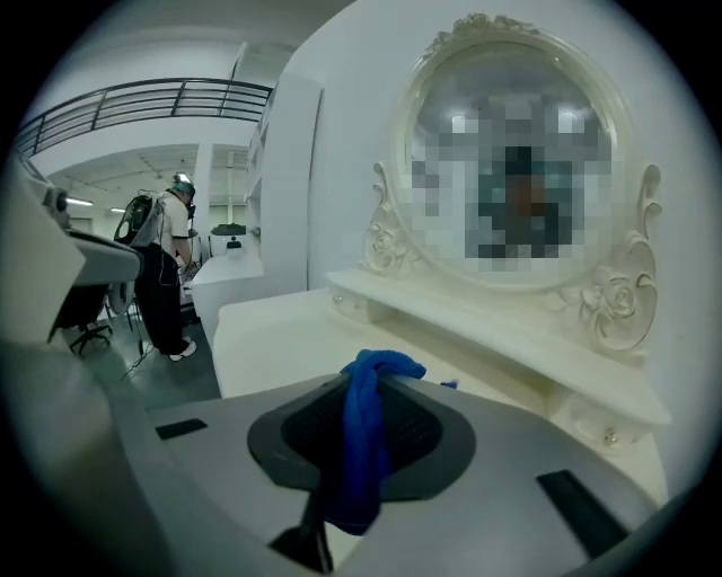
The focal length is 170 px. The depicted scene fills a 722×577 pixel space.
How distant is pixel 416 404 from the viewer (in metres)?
0.07

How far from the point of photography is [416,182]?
1.204 ft

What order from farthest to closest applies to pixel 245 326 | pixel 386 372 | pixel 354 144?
1. pixel 354 144
2. pixel 245 326
3. pixel 386 372

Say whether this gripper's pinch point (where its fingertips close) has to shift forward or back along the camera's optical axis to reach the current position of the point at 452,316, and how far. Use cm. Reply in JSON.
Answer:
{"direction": "forward", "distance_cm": 16.2}

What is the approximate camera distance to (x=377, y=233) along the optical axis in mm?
456

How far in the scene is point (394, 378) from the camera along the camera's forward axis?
0.314 feet

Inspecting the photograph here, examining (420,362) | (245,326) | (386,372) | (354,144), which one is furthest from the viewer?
(354,144)

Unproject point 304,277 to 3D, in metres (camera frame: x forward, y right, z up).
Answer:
(0.930, -0.348, 0.064)

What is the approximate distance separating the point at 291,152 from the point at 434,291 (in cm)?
93.2

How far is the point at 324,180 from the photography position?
69.0 cm

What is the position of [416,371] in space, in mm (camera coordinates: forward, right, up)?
(113, 37, -60)

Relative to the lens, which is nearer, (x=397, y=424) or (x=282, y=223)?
(x=397, y=424)

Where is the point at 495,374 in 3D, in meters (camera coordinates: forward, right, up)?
(0.238, 0.231, -0.152)

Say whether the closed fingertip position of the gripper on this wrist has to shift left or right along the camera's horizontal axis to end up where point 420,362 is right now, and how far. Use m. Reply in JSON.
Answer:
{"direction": "right", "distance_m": 0.105}

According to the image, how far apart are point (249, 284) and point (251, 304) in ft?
1.31

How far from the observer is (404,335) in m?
0.36

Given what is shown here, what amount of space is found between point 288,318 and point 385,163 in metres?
0.48

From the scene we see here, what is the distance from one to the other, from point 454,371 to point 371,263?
34.6cm

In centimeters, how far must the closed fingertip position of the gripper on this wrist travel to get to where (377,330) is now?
27.5

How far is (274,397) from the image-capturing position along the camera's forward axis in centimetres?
6.5

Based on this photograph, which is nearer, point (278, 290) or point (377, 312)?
point (377, 312)

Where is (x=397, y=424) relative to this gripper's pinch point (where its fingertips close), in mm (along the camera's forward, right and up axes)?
(-29, 25, -21)

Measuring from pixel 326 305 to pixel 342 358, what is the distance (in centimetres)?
23.2

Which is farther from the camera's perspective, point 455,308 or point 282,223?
point 282,223

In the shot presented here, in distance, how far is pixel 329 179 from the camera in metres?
0.66

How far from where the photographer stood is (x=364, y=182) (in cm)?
50.8

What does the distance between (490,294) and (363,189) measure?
1.588ft
